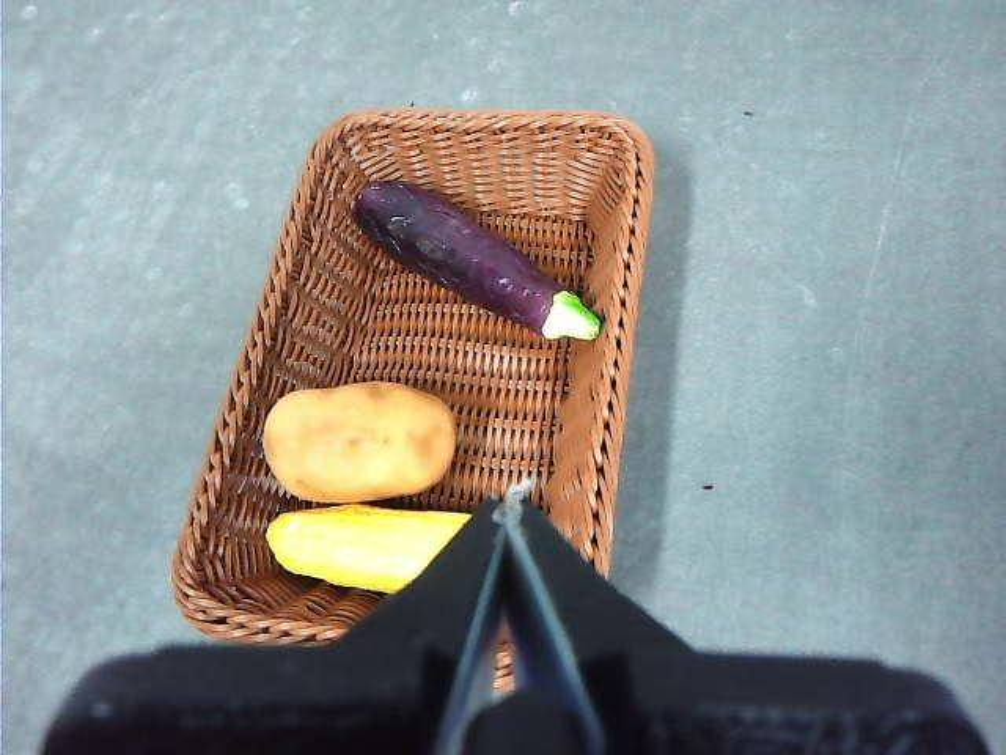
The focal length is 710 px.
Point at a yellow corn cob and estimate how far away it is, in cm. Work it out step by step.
Location: (365, 546)
Endpoints: (363, 589), (370, 506)
Size in pixels = √((370 − 363)² + (589 − 506)²) = 83 px
Physical size ≈ 3.7 cm
Distance from the camera = focal length × physical size / size in pixels = 710 × 3.7 / 83 = 31.7 cm
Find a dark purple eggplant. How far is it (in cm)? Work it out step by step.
Location: (466, 255)
Endpoints: (459, 293), (497, 235)
Size in pixels = √((497 − 459)² + (293 − 235)²) = 69 px
Physical size ≈ 3.7 cm
Distance from the camera = focal length × physical size / size in pixels = 710 × 3.7 / 69 = 38.1 cm
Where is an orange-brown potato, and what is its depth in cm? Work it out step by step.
Location: (360, 442)
Endpoints: (265, 453), (456, 431)
Size in pixels = √((456 − 265)² + (453 − 431)²) = 192 px
Physical size ≈ 8.9 cm
Distance from the camera = focal length × physical size / size in pixels = 710 × 8.9 / 192 = 32.9 cm
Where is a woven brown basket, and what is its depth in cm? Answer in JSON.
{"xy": [605, 236], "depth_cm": 38.0}
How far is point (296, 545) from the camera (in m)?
0.329
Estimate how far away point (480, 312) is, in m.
0.407
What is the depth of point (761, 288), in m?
0.400
